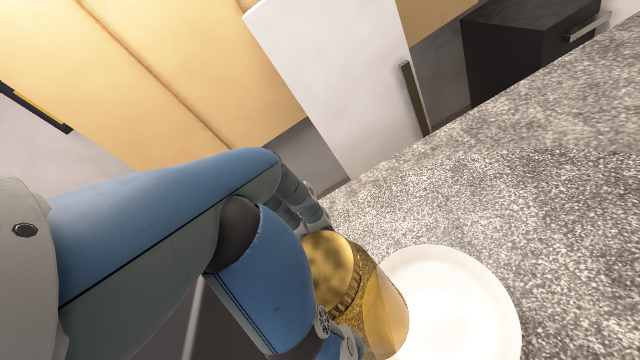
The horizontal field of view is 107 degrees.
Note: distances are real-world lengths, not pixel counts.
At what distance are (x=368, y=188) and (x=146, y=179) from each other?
2.401 feet

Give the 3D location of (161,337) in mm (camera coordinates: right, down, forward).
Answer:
(-266, 265, 402)

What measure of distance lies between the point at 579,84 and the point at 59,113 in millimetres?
1961

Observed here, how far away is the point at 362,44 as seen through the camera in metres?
0.942

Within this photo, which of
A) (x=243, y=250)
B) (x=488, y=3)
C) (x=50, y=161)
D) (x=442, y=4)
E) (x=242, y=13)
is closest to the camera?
(x=243, y=250)

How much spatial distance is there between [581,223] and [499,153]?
0.233 m

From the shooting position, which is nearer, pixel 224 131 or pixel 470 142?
pixel 470 142

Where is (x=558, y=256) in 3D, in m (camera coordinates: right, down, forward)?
(0.441, 0.141, 0.441)

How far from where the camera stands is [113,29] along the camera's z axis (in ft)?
3.194

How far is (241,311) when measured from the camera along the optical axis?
0.114 m

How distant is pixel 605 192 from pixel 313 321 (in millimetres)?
654

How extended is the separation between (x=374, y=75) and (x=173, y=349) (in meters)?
1.071

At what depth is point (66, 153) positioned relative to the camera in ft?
5.158

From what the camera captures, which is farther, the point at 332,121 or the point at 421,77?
the point at 421,77

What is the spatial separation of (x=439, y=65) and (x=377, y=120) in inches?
38.87

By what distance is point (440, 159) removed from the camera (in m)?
0.712

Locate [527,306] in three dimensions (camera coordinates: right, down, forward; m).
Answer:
(0.365, 0.223, 0.421)

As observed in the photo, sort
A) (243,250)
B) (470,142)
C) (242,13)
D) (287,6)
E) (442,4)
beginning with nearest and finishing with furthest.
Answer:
(243,250), (470,142), (287,6), (242,13), (442,4)

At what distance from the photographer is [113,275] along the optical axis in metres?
0.063

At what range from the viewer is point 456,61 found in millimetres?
1746

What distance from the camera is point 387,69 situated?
40.22 inches

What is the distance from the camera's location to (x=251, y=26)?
0.833 m

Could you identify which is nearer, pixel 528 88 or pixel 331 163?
pixel 528 88
